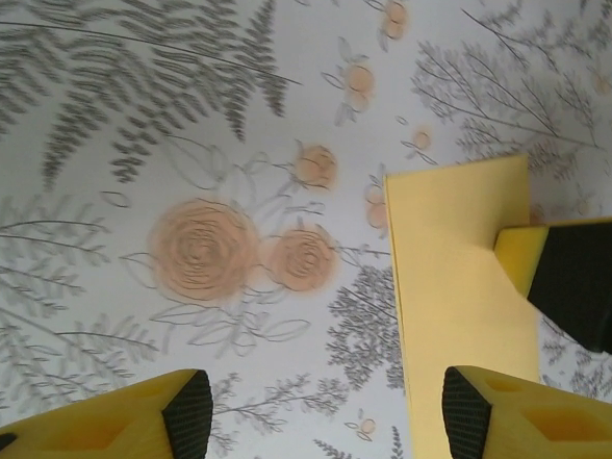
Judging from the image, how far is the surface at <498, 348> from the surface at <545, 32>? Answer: They're about 180 mm apart.
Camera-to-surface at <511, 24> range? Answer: Its depth is about 212 mm.
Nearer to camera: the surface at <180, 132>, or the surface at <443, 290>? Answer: The surface at <180, 132> is closer to the camera.
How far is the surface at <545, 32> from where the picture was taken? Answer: Depth: 223 mm.
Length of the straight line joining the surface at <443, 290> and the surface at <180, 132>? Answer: About 146 mm.
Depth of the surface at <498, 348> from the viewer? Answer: I'd say 225 mm.
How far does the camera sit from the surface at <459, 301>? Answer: It's 211 mm away.
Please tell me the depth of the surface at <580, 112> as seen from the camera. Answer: I'd estimate 240 mm.
